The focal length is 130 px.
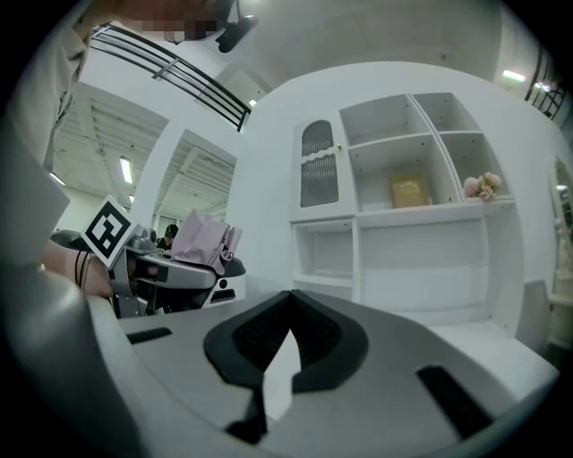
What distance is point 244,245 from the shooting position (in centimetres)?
119.3

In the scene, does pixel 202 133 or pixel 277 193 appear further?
pixel 202 133

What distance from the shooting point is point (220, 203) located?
376.0 cm

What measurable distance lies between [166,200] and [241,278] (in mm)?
4654

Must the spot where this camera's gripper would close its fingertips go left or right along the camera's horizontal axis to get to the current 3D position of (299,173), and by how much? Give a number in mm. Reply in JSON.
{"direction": "right", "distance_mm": 57}

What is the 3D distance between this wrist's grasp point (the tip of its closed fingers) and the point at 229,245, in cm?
11.4

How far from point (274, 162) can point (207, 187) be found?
244.1cm

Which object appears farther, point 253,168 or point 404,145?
point 253,168

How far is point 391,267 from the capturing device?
1.787ft

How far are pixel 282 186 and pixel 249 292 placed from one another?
920 mm

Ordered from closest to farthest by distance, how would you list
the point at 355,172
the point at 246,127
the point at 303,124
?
the point at 355,172, the point at 303,124, the point at 246,127

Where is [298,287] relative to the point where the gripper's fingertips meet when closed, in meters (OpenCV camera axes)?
(0.050, 0.231, 0.490)

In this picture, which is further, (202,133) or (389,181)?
(202,133)

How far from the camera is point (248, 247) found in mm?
1161

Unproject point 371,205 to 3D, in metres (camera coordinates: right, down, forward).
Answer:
(0.426, -0.111, 0.639)

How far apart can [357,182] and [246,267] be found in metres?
1.057

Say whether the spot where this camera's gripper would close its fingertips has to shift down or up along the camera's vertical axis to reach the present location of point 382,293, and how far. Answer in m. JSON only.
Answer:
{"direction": "down", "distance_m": 0.273}

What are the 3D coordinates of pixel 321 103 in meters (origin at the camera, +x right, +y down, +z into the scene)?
(0.303, -1.153, 0.986)

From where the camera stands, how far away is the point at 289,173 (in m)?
1.034

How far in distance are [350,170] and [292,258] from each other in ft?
1.461

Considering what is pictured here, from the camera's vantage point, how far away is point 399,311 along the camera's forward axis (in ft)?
1.533

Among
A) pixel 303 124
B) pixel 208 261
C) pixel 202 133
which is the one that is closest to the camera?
pixel 208 261

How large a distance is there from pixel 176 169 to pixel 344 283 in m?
3.258

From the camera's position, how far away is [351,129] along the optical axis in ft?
2.263

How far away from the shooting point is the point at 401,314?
45.8 centimetres

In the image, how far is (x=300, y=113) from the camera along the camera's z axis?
112.8cm

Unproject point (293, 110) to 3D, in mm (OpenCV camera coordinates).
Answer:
(42, -1273, 1213)
